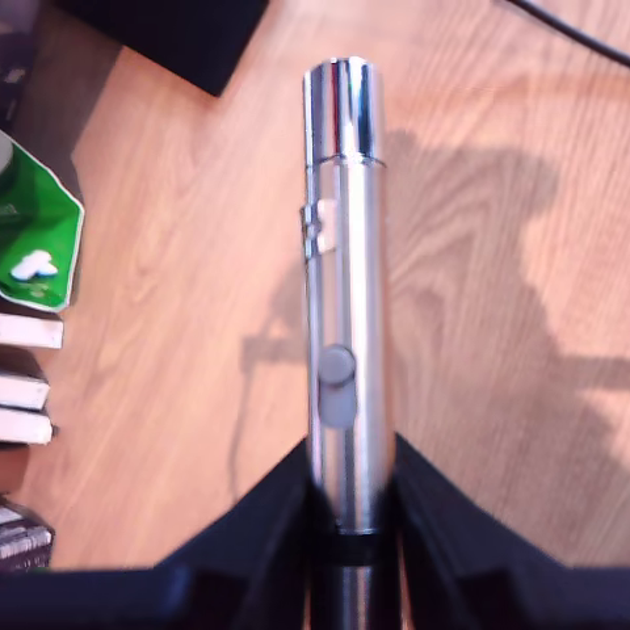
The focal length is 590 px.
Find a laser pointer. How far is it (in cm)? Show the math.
Location: (347, 263)
Endpoints: (307, 346), (382, 343)
Size in the image = √((382 − 307)² + (346 − 343)²) = 75 px
True size ≈ 1.3 cm
Depth = focal length × true size ÷ size in the image = 590 × 1.3 ÷ 75 = 10.2 cm
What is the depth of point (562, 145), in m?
0.259
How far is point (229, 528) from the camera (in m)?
0.090
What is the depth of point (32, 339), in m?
0.350
